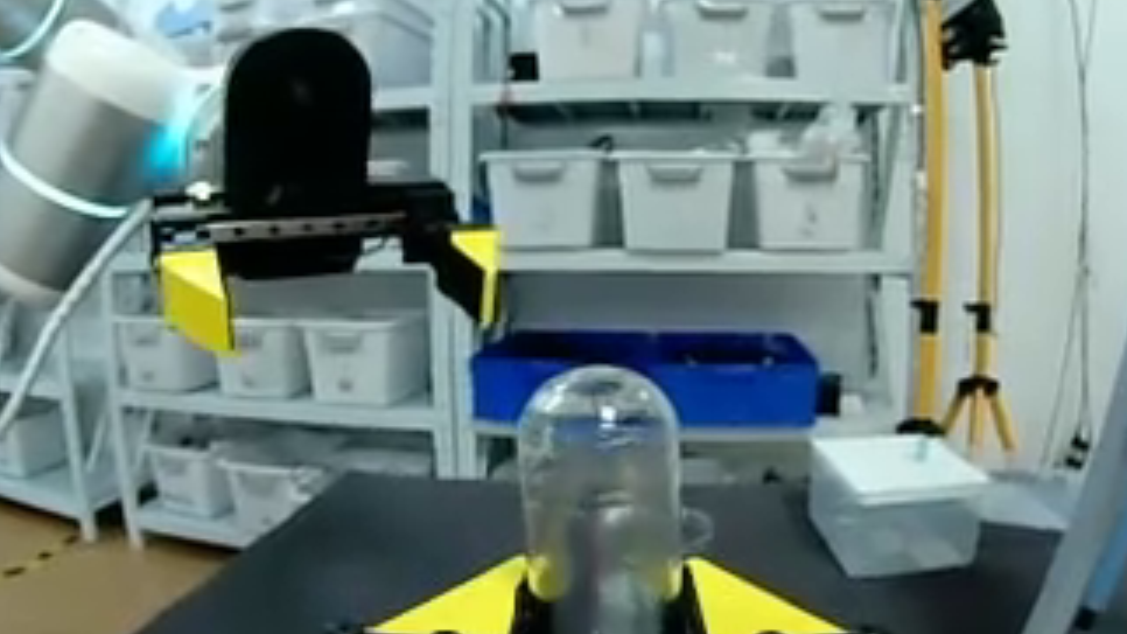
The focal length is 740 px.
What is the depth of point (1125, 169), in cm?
217.4
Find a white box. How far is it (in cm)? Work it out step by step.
Location: (673, 190)
Opposite edges: (621, 201), (729, 201)
Apparent size = 729 - 621 = 108 px
Physical size ≈ 25.2 cm
Distance = focal length * physical size / apparent size = 740 * 25.2 / 108 = 172.7 cm
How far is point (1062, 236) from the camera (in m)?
2.21
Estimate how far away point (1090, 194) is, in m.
2.19
